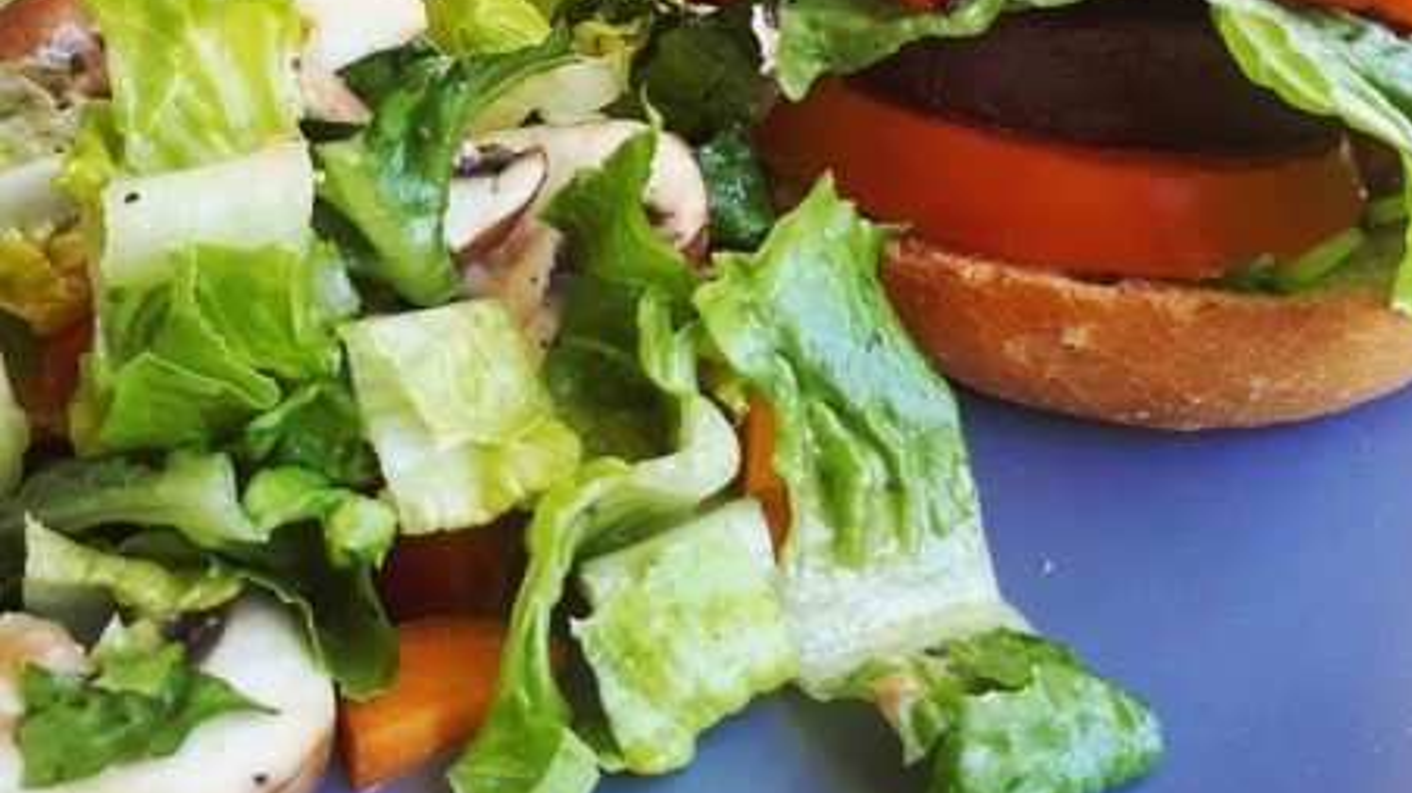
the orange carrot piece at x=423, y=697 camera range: 33 cm
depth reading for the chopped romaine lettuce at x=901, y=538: 35 cm
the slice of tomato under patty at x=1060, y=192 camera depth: 38 cm
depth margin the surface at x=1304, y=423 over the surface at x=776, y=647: 6 cm
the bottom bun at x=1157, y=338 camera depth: 38 cm
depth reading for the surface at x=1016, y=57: 38 cm
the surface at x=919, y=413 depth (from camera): 36 cm
